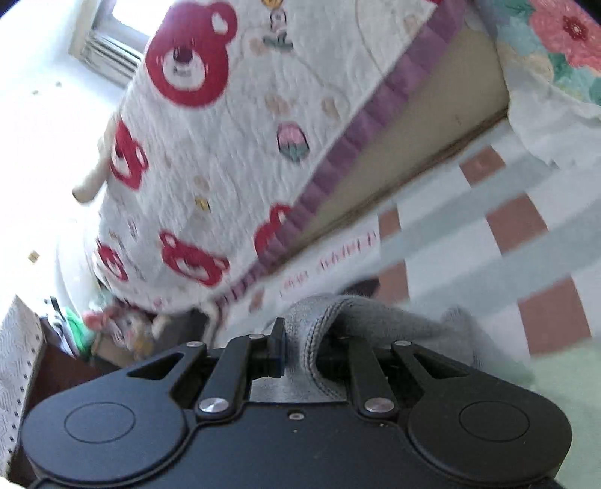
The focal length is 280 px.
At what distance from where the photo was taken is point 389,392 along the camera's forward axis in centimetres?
5.9

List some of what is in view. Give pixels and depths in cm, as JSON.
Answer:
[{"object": "soft toy", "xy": [124, 331], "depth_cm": 101.6}]

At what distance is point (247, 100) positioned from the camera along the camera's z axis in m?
0.436

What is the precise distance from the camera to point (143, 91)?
18.17 inches

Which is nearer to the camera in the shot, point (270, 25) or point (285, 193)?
point (270, 25)

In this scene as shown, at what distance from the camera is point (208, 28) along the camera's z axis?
342 millimetres

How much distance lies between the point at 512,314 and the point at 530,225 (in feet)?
0.363

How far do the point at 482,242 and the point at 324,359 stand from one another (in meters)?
0.310

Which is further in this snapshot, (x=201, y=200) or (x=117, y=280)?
(x=117, y=280)

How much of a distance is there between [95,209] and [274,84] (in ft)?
5.448

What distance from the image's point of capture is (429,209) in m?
0.407

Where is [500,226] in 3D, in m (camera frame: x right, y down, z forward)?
(0.252, -0.039, 0.283)

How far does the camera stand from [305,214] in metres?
0.599

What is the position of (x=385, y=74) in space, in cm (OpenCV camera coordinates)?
(12.9, -27.1, 33.6)

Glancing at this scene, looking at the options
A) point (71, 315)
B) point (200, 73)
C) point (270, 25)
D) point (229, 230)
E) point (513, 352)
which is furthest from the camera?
point (71, 315)

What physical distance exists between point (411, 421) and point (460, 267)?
1.043ft

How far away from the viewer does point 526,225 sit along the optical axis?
9.86 inches

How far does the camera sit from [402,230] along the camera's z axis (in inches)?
17.21
